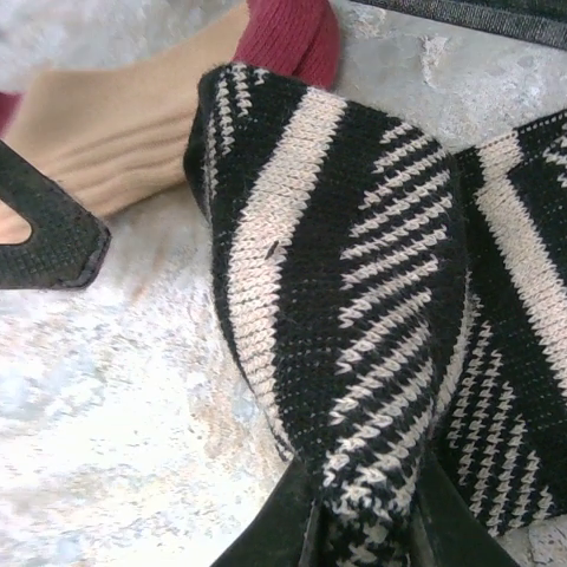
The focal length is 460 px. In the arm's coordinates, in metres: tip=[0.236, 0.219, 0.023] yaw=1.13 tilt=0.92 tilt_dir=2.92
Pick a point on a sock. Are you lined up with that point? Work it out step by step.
Sock: at (350, 319)
Where the gripper would land if lowered vertically: (364, 453)
Gap right in the picture ≈ 0.008 m, ignoring height (the point only appears left of the landing spot because of the viewpoint)
Gap up in the picture ≈ 0.017 m
Picture right, in the arm's axes = (cos(yaw), sin(yaw)) = (cos(1.13), sin(1.13)) = (0.427, 0.904)
Picture up, in the arm's axes = (-sin(yaw), cos(yaw)) = (-0.904, 0.427)
Move = gap right * picture right + gap up * picture up = 0.008 * (0.427, 0.904) + 0.017 * (-0.904, 0.427) = (-0.012, 0.014) m
Goal = tip + move = (0.236, 0.219) + (-0.012, 0.014) = (0.224, 0.233) m
Length of the move = sqrt((-0.012)^2 + 0.014^2) = 0.018 m
Lined up (within 0.02 m)? 0.018 < 0.02, so yes
